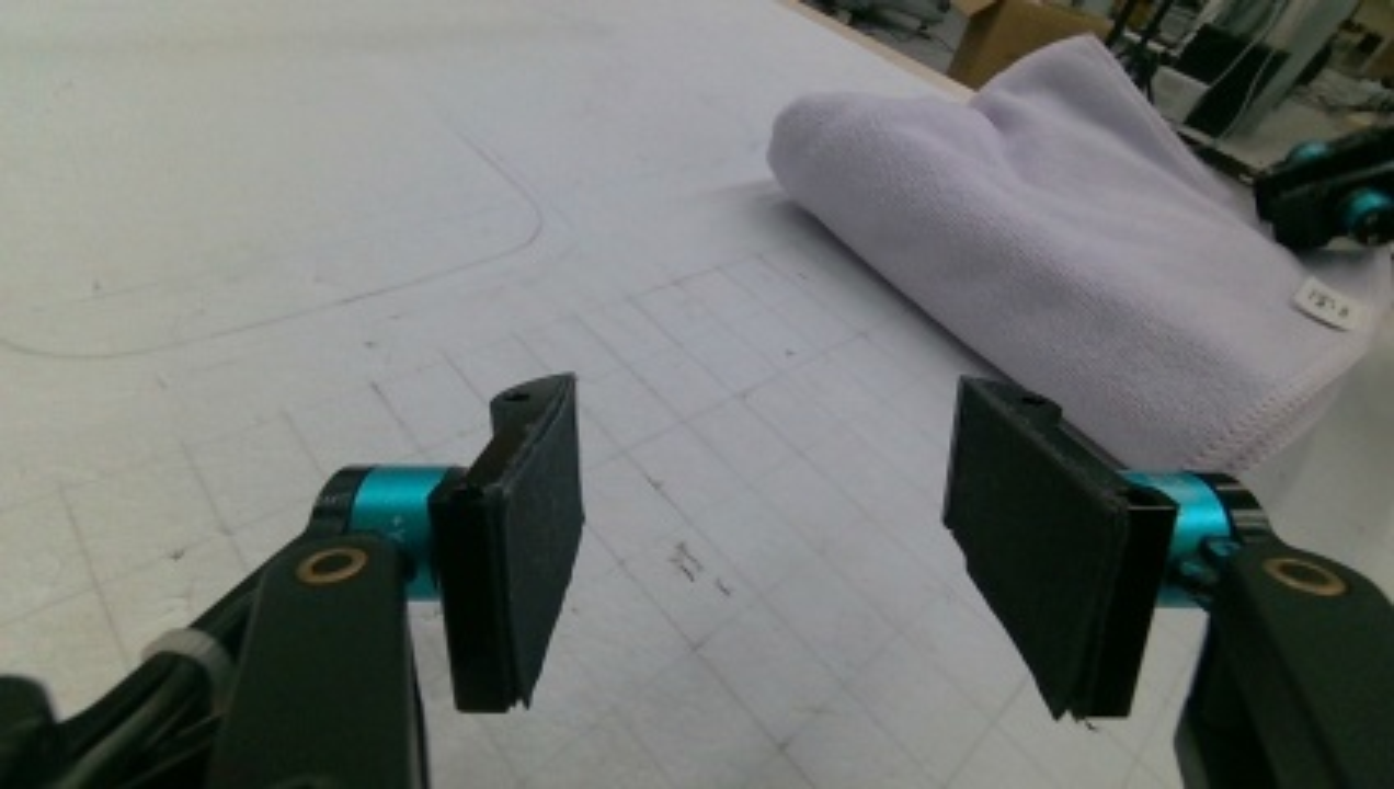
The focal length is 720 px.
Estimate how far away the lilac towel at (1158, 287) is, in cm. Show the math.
Real size ≈ 16.1 cm
Opposite edges: (897, 99), (1324, 407)
Size in the image = √((1324 − 897)² + (407 − 99)²) = 526 px
Distance = focal length × real size ÷ size in the image = 720 × 16.1 ÷ 526 = 22.0 cm
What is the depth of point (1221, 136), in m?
2.71
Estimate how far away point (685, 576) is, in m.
0.15
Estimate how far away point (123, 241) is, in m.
0.18
